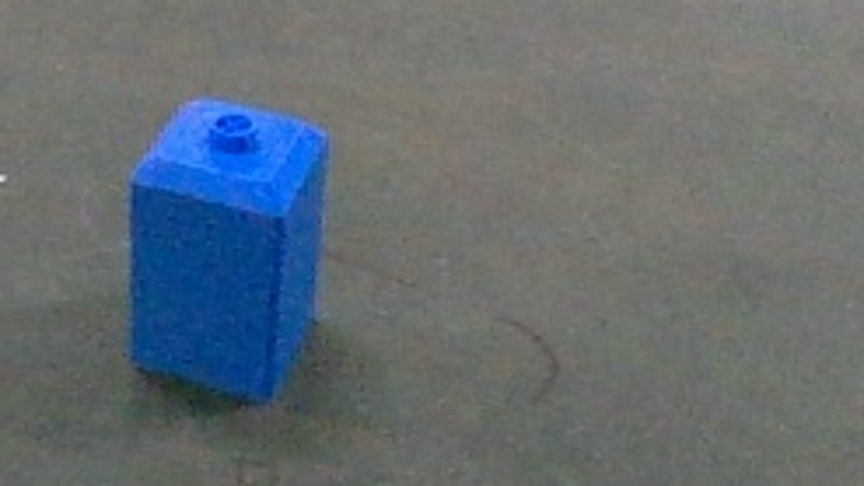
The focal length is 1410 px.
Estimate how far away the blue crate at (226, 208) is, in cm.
40.4
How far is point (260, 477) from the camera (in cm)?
37.6
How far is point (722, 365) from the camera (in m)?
0.425
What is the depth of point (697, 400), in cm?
41.0
